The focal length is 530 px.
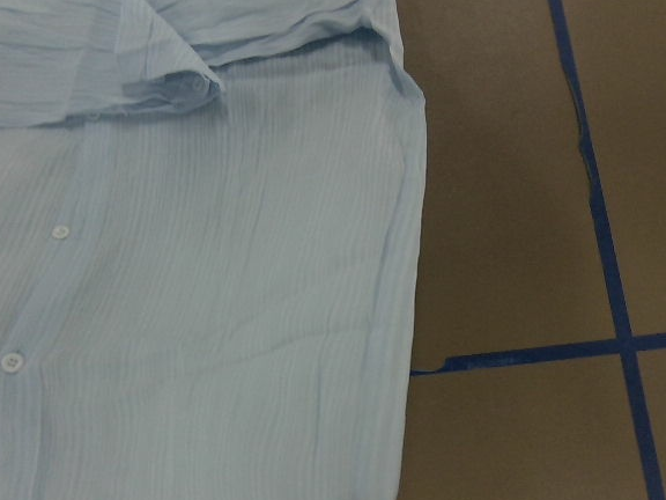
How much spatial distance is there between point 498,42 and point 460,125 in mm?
72

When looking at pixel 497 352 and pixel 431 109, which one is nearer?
pixel 497 352

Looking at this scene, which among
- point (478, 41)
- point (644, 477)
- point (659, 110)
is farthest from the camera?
point (478, 41)

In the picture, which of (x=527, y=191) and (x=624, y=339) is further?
(x=527, y=191)

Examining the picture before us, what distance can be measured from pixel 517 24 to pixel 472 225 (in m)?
0.159

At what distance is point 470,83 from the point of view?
15.67 inches

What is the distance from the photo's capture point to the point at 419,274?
373mm

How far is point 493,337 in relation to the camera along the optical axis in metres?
0.359

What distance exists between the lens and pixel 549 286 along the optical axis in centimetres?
35.9

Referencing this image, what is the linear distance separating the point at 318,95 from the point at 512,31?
0.506 ft

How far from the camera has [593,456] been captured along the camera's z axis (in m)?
0.332

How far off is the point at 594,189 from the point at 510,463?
0.634 feet

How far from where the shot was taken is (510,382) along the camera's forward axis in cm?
35.0

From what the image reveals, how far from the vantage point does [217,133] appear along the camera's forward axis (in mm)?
359

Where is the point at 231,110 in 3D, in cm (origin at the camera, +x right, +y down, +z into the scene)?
(-6.9, -9.5, 36.8)

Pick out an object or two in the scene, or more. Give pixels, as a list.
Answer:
- sleeve cuff [168,88]

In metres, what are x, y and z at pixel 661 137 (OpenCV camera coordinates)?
(0.228, -0.078, 0.366)

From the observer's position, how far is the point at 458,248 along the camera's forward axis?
1.228ft
